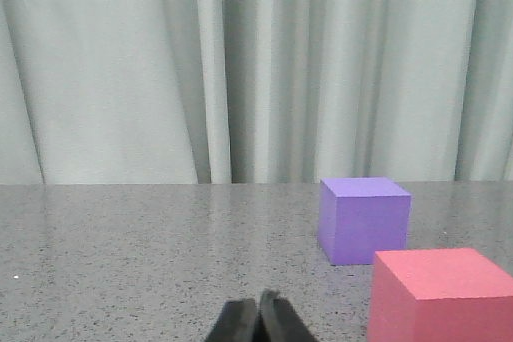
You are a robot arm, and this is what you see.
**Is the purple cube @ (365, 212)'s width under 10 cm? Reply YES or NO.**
YES

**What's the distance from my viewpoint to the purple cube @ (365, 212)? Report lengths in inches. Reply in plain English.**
The range from the camera to the purple cube @ (365, 212) is 15.4 in.

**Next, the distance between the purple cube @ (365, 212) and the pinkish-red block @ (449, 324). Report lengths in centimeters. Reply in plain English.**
distance from the purple cube @ (365, 212) to the pinkish-red block @ (449, 324) is roughly 16.6 cm

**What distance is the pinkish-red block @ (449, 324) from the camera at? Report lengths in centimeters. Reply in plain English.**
The pinkish-red block @ (449, 324) sits 23.4 cm from the camera.

